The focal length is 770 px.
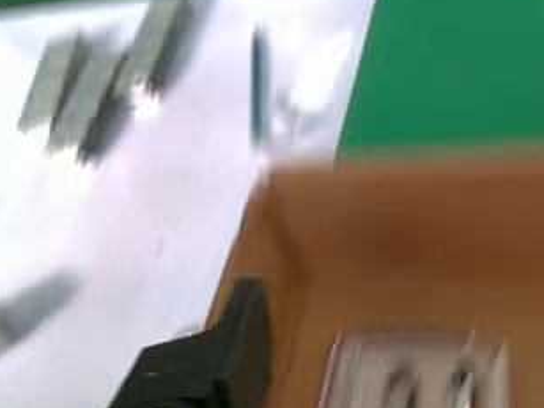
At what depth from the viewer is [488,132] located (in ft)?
1.03

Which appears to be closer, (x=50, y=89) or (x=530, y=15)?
(x=530, y=15)

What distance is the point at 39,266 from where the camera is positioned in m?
0.53

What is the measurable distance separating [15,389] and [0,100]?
0.974 feet

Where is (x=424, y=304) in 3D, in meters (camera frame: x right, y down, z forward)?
(0.054, 0.035, 0.264)

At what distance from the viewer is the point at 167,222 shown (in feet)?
1.70

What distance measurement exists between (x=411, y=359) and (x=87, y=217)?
34.7 centimetres

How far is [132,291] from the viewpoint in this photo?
48.8cm

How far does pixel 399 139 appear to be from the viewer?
1.080ft

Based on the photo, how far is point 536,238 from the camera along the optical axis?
9.55 inches

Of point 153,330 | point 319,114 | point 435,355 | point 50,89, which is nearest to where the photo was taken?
point 435,355

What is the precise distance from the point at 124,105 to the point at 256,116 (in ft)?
0.38

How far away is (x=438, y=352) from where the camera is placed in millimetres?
243

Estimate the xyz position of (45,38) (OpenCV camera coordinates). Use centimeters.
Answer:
(-19.1, -14.2, 72.7)

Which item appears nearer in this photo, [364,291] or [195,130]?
[364,291]

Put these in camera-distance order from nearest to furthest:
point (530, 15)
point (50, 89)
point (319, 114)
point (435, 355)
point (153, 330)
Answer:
point (435, 355)
point (530, 15)
point (153, 330)
point (319, 114)
point (50, 89)

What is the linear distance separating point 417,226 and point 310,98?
12.22 inches

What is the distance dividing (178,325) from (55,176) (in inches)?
7.31

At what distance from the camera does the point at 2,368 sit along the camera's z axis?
0.48 m

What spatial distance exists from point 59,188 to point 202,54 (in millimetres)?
154

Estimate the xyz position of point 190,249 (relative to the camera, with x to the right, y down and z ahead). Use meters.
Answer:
(-0.048, 0.029, 0.497)

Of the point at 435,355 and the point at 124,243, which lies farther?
the point at 124,243

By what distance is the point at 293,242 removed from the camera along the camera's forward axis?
10.90 inches
